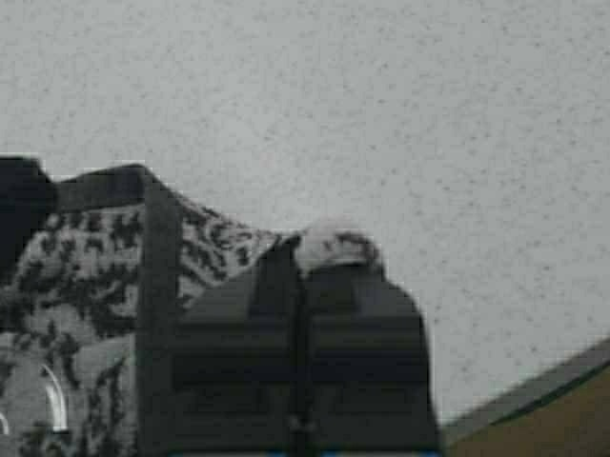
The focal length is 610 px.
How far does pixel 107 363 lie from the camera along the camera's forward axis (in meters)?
0.193

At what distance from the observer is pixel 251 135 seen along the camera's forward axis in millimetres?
237

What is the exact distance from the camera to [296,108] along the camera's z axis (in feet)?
0.788

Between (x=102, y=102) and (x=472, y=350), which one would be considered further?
(x=102, y=102)

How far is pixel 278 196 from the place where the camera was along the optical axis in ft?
0.719

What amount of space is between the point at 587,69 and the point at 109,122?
0.190m

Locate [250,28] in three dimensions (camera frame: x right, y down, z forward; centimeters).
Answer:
(-3.6, -8.3, 27.1)

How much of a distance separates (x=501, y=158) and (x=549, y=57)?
50 millimetres

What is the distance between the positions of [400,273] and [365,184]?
0.122 ft

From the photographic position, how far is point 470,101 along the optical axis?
0.226 meters

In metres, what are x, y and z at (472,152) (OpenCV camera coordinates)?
(0.049, -0.022, 0.214)

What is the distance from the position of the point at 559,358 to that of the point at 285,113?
13.3 cm

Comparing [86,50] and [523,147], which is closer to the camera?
[523,147]

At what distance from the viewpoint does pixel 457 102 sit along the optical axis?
0.744ft

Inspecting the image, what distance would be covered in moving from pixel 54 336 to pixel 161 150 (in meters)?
0.080

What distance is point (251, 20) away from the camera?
273 mm

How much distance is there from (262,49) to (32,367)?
0.152m

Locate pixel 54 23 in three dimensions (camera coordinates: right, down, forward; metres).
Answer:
(-0.136, -0.095, 0.301)

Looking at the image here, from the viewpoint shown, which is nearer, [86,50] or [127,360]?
[127,360]

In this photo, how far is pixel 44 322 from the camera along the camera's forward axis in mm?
212

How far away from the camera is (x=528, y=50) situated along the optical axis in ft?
0.766
